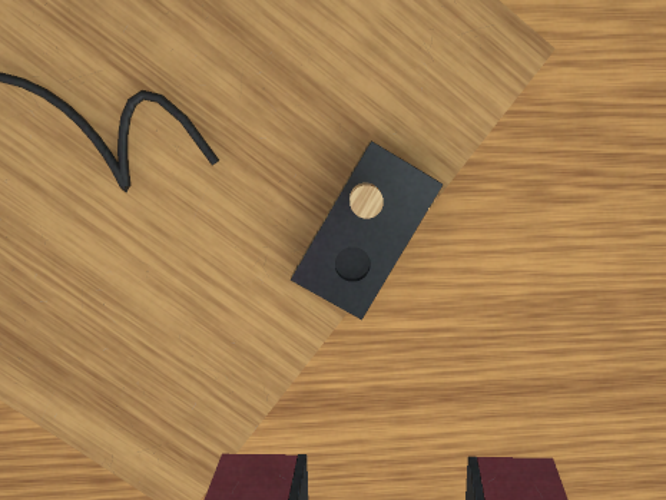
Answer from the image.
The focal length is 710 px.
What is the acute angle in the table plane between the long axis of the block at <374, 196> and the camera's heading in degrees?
25°
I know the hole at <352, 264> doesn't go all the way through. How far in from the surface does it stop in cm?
0.9 centimetres
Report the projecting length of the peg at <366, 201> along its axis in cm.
2.2 centimetres
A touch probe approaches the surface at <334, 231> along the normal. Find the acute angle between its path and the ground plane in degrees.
90°
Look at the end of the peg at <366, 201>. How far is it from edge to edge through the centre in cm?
2.1 centimetres
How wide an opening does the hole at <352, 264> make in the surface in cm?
2.4 centimetres
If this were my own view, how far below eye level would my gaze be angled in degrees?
80°
